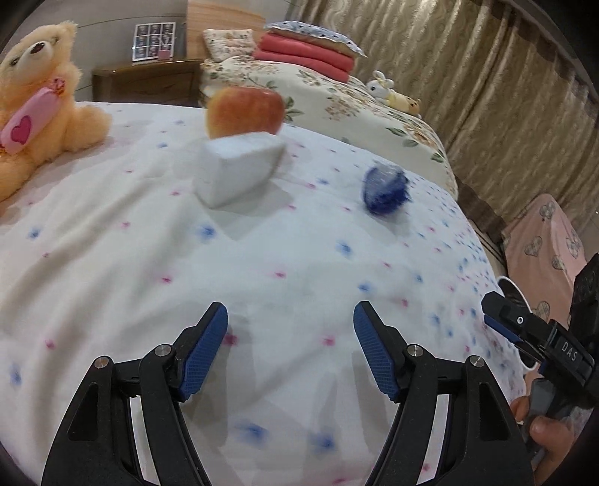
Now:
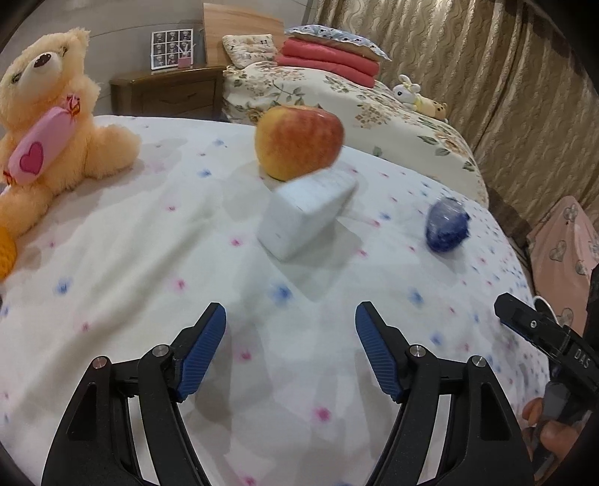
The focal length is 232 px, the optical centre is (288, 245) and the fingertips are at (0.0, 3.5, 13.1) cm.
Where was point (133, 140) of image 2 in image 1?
[106, 118]
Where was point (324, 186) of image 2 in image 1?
[249, 142]
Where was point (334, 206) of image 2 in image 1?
[259, 160]
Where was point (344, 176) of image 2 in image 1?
[273, 138]
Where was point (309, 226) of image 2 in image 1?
[232, 173]
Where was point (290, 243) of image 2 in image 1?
[215, 188]
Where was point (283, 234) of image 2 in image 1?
[210, 181]
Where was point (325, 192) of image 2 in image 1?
[249, 146]
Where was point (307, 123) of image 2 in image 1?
[246, 97]
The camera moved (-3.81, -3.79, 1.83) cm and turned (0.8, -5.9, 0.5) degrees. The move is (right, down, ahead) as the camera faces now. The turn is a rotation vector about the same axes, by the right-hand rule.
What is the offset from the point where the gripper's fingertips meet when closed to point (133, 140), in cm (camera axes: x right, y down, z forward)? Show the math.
Match in image 1: (106, 118)
Lens distortion: too large to triangulate
Depth ≈ 19.4 cm
Right of the camera ≈ -17.1 cm
Down from the camera ≈ -11.7 cm
From the fingertips = (right, down, depth) - fingertips = (-17.1, -11.7, 19.4) - (0.0, 3.5, 13.1) = (-17.1, -15.2, 6.3) cm
Is that point where the fingertips would close? no
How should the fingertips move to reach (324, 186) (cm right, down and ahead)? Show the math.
Match in image 1: (249, 142)
Lens distortion: too large to triangulate
Depth ≈ 15.1 cm
Right of the camera ≈ 2.4 cm
Down from the camera ≈ -4.0 cm
From the fingertips = (right, down, depth) - fingertips = (2.4, -4.0, 15.1) - (0.0, 3.5, 13.1) = (2.4, -7.5, 2.0) cm
Is that point where the fingertips would close? no
